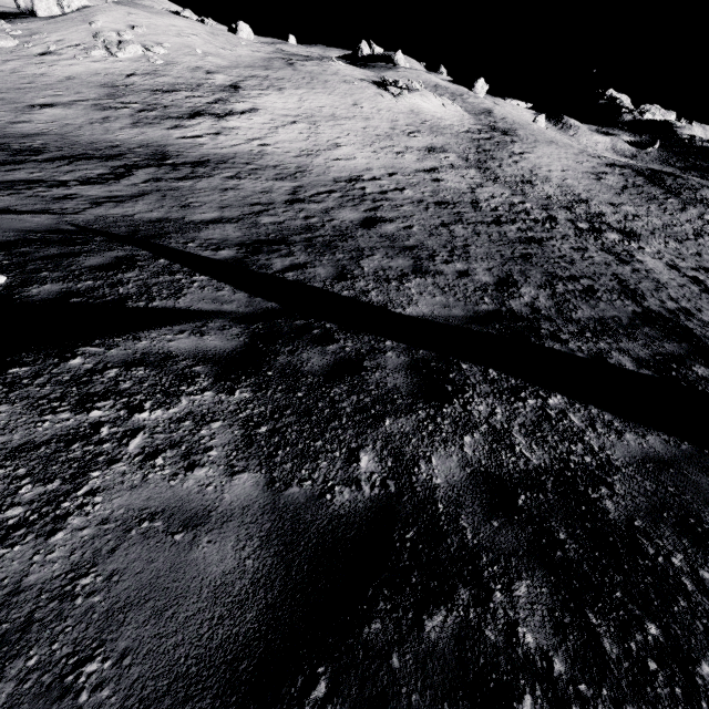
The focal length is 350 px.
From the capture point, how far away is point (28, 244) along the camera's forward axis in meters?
6.62

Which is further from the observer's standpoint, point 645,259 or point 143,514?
point 645,259

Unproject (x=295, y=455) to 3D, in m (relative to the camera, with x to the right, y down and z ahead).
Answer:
(-0.45, 0.76, 2.67)

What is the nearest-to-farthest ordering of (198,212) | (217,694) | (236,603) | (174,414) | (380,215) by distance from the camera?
1. (217,694)
2. (236,603)
3. (174,414)
4. (198,212)
5. (380,215)

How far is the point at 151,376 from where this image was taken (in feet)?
10.6

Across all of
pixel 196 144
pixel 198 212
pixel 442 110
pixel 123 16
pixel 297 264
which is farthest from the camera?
pixel 442 110

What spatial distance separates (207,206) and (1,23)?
3092 cm

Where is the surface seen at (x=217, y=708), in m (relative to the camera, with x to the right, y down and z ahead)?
(-0.49, 1.27, 1.27)

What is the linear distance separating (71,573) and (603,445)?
4170 mm

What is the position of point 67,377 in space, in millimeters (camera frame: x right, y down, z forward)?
(-2360, 186, 2910)

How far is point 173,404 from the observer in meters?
2.92

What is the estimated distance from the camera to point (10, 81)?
1998cm

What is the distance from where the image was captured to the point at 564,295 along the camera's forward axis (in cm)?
857

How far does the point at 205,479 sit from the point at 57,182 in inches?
558

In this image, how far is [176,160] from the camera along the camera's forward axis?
15180mm

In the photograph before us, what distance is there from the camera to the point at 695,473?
330 centimetres

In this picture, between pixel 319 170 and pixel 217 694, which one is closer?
pixel 217 694

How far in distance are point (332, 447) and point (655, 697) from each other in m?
2.09

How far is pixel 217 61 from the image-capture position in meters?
29.4

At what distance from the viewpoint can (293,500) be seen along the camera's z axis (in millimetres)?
2293

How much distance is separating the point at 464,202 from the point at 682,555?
673 inches

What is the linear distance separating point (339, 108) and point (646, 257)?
24627 mm

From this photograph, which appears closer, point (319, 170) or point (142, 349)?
point (142, 349)
